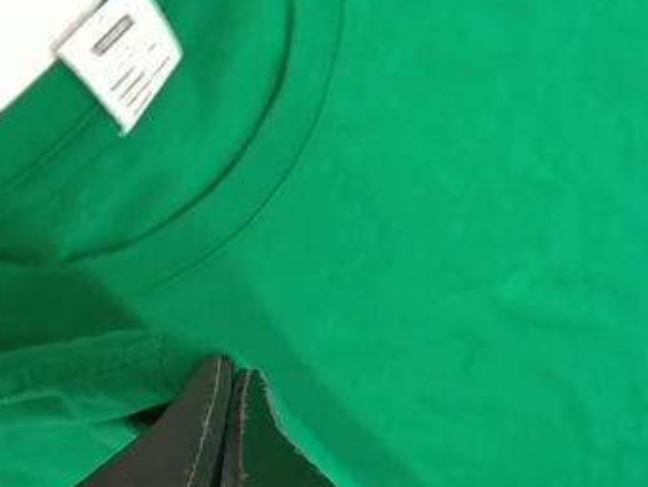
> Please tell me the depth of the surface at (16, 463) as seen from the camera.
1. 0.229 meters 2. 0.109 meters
1
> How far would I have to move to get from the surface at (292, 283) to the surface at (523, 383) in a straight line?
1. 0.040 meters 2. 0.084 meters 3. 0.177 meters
3
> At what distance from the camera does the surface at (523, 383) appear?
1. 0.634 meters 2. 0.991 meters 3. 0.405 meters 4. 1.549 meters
3
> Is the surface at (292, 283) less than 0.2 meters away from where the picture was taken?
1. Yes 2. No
2
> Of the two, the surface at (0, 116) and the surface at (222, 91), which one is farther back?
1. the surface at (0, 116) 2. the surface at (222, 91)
2
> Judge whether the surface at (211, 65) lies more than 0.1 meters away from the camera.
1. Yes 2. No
1
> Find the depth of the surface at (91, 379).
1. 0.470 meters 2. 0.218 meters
2
